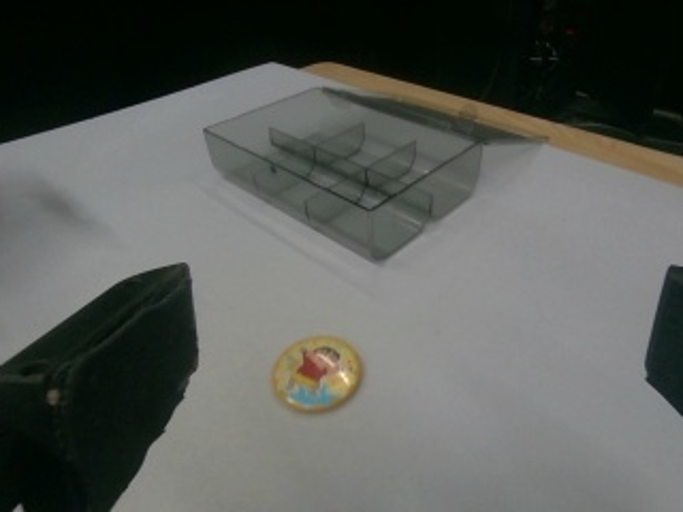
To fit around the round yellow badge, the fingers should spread 4.3 centimetres.
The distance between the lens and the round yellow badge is 23.2 centimetres.
